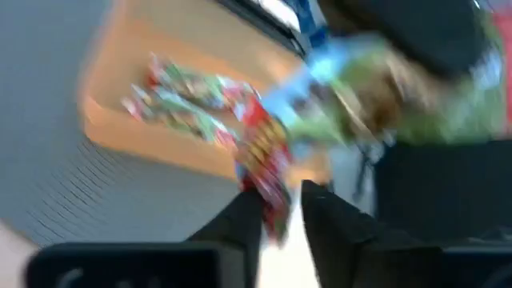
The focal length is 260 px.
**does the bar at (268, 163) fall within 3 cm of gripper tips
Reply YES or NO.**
YES

